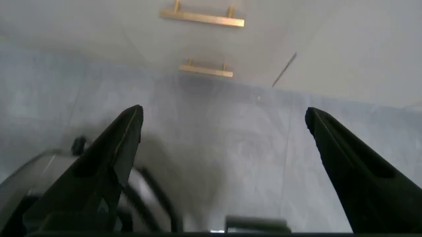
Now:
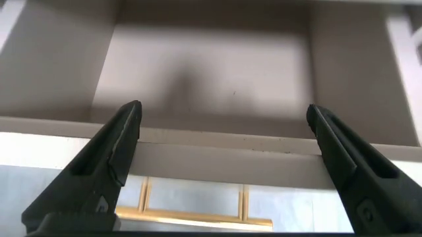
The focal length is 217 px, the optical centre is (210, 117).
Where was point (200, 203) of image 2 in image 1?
[198, 136]
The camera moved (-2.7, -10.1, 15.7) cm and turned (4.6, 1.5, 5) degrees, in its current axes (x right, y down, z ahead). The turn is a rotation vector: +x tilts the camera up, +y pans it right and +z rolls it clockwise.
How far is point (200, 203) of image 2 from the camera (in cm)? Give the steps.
Same point in image 1: (198, 136)
Lens distortion: small
Corrected for the turn = (198, 136) rotated by (-4.6, -1.5, -5) degrees = (195, 155)
Parallax in y = 155 − 203 = -48 px
Pixels from centre = 155 − 117 = 38 px
Depth = (focal length × move down − pixels from centre × move ahead) / parallax = (217 × (-10.1) − 38 × 15.7) / (-48) = (-2191.7 − 596.6) / (-48) = -2788.3 / (-48) = 58.1 cm
